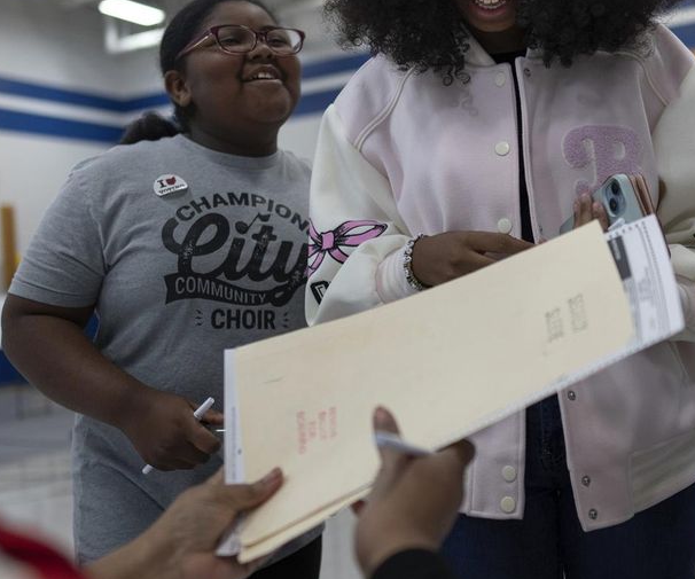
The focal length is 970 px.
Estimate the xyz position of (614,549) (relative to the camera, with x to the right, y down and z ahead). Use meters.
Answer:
(0.32, 0.31, 1.16)

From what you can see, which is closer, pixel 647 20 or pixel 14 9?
pixel 647 20

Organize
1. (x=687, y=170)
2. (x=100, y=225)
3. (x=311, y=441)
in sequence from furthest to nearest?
(x=100, y=225) > (x=687, y=170) > (x=311, y=441)

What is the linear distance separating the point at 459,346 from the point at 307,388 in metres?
0.15

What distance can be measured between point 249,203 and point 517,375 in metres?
0.97

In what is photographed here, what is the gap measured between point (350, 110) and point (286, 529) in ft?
2.03

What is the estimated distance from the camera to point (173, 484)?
5.19ft

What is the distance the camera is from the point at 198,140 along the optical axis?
1.81m

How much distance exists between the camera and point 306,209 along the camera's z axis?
1.77 meters

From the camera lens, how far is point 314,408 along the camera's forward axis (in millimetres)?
908

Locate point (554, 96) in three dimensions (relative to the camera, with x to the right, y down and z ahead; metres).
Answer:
(0.26, -0.24, 1.20)

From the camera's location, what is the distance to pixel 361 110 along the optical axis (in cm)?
127

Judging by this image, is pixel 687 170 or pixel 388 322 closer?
pixel 388 322

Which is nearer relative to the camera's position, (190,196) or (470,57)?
(470,57)

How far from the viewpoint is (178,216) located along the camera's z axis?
1.64 metres

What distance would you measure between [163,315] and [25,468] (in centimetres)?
457

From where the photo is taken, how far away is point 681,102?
117cm

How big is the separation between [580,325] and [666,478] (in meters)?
0.46

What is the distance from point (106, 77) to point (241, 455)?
547 inches

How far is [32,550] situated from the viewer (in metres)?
0.50

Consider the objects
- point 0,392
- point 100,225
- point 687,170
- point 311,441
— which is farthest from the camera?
point 0,392

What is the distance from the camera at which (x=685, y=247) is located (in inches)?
43.8

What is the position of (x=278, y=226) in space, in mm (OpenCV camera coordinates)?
(-122, -111, 1702)
